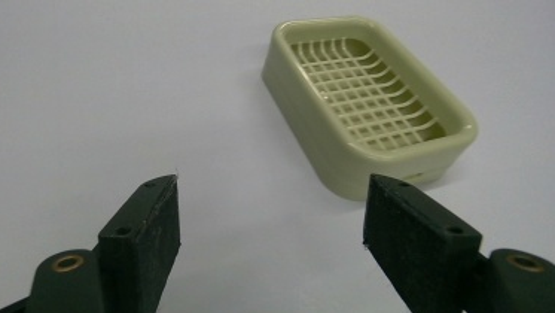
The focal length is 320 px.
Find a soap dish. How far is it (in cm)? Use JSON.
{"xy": [371, 105], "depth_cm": 19.9}
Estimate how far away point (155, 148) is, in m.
0.181
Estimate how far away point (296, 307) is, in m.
0.139
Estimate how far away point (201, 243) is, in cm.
15.2
